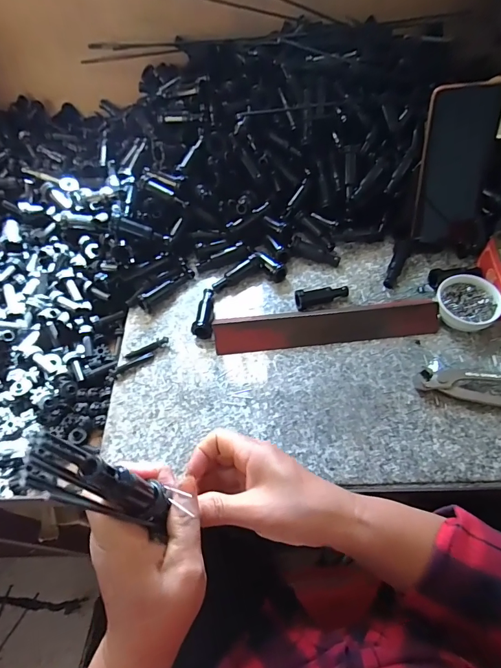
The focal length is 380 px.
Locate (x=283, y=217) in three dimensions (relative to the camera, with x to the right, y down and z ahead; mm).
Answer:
(49, -154, 545)

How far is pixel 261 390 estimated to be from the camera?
41.5cm

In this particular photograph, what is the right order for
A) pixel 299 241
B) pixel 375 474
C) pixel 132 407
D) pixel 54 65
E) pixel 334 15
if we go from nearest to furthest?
pixel 375 474, pixel 132 407, pixel 299 241, pixel 334 15, pixel 54 65

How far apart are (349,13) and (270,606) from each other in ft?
2.591

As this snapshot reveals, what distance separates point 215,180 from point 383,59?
0.871 feet

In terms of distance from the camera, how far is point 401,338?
0.447 meters

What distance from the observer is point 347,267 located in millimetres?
516

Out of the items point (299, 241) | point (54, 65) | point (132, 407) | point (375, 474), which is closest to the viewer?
point (375, 474)

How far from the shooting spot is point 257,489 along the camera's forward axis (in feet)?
0.859

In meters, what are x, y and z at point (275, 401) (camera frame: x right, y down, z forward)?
(0.029, 0.076, 0.407)

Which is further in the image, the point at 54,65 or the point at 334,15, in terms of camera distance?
the point at 54,65

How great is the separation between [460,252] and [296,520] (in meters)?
0.435

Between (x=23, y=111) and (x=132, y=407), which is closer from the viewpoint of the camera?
(x=132, y=407)

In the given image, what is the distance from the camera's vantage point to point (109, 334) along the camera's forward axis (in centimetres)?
49.5

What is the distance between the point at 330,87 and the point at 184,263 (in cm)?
30.2

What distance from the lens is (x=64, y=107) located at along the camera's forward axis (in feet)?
2.306

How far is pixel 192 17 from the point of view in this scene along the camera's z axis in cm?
59.9

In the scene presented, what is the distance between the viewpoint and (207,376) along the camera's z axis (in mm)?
431

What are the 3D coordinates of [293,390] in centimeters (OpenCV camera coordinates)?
(4.9, 6.5, 41.3)

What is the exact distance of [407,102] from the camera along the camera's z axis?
1.745 ft

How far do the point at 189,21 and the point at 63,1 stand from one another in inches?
6.70

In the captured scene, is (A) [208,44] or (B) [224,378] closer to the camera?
(B) [224,378]

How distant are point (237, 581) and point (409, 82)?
69.4 cm
